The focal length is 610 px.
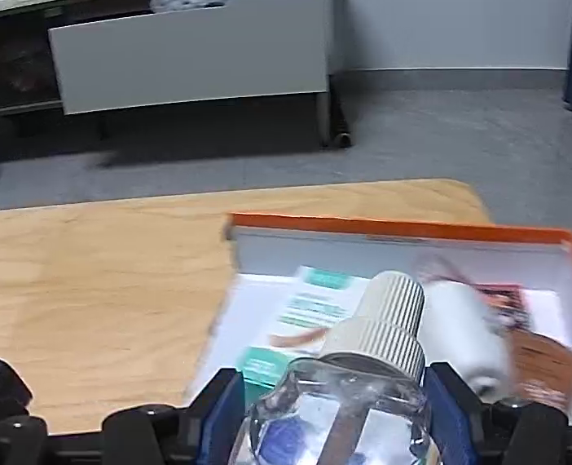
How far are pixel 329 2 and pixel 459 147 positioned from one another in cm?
50.4

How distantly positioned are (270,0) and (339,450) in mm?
1213

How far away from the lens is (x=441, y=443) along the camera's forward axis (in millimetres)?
110

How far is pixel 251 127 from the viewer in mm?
1632

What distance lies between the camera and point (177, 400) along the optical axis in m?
0.338

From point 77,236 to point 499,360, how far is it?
37.1 centimetres

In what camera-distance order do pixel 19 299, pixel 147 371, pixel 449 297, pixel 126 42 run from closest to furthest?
pixel 449 297, pixel 147 371, pixel 19 299, pixel 126 42

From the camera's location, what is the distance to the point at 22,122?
1.691m

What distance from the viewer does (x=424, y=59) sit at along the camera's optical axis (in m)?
1.757

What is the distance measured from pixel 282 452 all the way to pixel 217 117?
1637 millimetres

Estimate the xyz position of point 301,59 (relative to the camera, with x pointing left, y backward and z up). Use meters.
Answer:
(-0.030, -1.281, 0.375)

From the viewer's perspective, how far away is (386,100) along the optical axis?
69.08 inches

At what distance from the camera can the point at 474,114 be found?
5.417 feet

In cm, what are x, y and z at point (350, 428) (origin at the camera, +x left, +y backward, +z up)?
(-1.2, -11.5, -3.9)

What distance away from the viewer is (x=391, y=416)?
0.117m

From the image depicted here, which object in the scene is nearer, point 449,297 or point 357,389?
point 357,389

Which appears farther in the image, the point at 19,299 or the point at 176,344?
the point at 19,299

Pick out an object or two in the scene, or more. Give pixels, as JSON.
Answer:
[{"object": "clear bottle", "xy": [342, 438]}]
